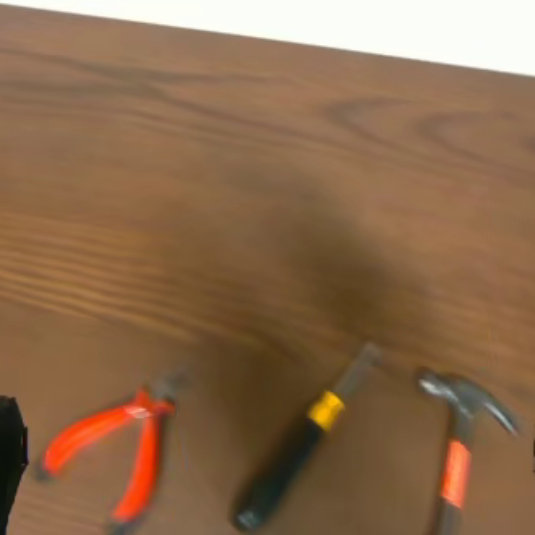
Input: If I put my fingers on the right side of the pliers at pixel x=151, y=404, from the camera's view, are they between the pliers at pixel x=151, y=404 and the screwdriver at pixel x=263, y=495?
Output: Yes
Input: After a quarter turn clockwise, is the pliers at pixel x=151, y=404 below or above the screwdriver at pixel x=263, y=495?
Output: Above
